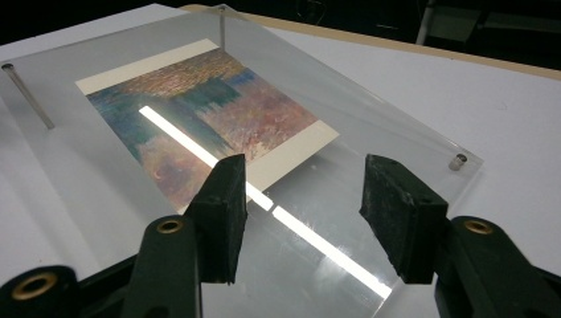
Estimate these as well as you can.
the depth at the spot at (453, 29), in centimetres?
141.0

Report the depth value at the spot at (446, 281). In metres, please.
0.068

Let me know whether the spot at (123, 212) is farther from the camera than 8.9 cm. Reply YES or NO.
YES

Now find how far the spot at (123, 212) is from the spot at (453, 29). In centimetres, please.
168.5

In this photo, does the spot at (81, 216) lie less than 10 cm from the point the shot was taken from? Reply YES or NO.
NO

